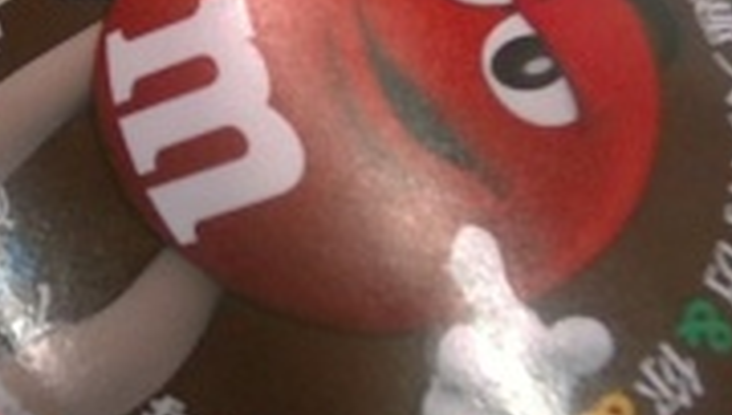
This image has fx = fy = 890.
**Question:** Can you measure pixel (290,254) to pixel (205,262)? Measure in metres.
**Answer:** about 0.005 metres

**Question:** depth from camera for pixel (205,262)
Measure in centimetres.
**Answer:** about 4.9 centimetres

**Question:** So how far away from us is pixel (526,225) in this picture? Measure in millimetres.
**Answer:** about 54 millimetres

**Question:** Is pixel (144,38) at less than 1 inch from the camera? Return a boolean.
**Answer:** false

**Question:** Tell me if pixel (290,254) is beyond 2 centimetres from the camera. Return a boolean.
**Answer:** true

